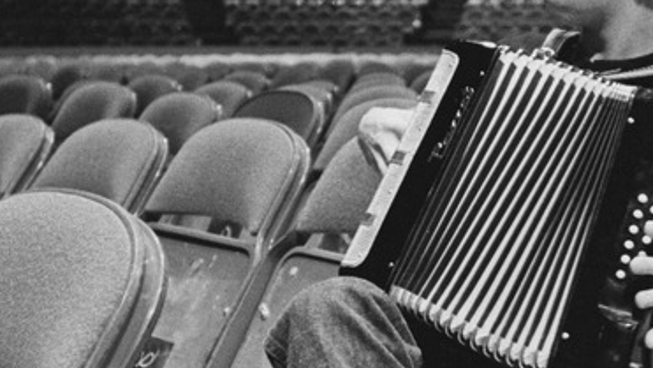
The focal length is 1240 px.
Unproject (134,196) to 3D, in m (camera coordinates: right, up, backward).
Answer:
(-0.46, -0.03, -3.06)

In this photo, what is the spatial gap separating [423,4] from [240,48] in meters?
3.23

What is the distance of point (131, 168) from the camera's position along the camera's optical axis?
3.11 m

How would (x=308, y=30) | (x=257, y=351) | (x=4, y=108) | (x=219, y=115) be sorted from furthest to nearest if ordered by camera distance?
(x=308, y=30)
(x=4, y=108)
(x=219, y=115)
(x=257, y=351)

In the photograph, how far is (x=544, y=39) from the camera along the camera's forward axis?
5.90 ft

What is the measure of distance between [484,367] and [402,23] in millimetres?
18496

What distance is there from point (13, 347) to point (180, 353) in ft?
3.53

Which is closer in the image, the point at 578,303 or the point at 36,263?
the point at 578,303

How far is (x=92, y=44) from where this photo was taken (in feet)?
63.9

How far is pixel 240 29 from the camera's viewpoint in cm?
1991

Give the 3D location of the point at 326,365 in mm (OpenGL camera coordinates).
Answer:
(1, -206, -1426)

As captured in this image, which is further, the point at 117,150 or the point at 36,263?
the point at 117,150

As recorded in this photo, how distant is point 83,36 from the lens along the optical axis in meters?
19.6

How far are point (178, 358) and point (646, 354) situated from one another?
1531mm

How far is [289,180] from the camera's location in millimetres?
2826

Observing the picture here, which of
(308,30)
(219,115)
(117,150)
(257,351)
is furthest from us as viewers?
(308,30)

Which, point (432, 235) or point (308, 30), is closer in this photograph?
point (432, 235)

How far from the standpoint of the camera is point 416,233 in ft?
5.15

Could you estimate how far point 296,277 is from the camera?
2713mm

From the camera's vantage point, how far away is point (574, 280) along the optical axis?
1.39 meters

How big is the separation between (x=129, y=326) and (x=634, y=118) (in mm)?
657

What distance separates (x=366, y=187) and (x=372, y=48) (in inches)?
651

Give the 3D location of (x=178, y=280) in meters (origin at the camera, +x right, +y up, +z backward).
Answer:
(-0.34, -0.22, -2.94)
